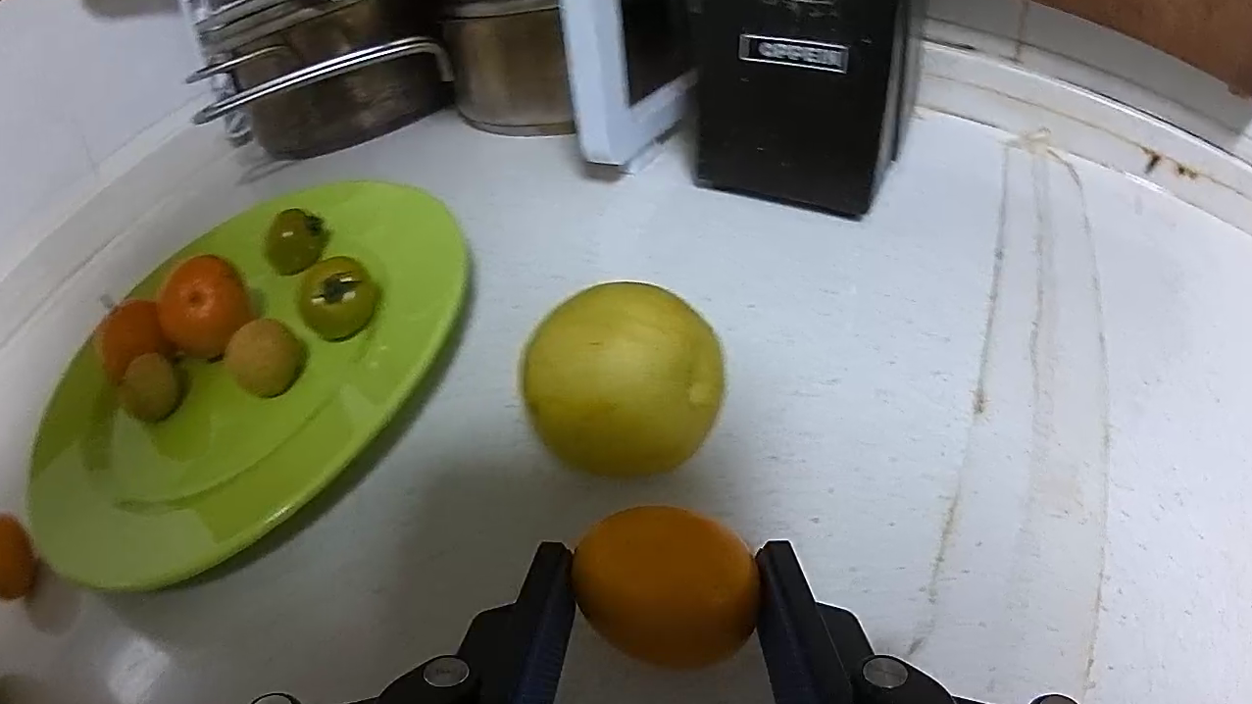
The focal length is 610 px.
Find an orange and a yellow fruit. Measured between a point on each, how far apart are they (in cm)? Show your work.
Orange: pixel (663, 580), depth ≈ 10.3 cm
Yellow fruit: pixel (619, 373), depth ≈ 13.2 cm
Offset in the image plane ≈ 3.9 cm
Depth offset = 13.2 − 10.3 = 2.9 cm
Straight-line distance = √(offset in the image plane² + depth offset²) = √(3.9² + 2.9²) = 4.9 cm
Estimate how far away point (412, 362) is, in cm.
17.0
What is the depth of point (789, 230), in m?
0.241
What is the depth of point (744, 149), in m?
0.244
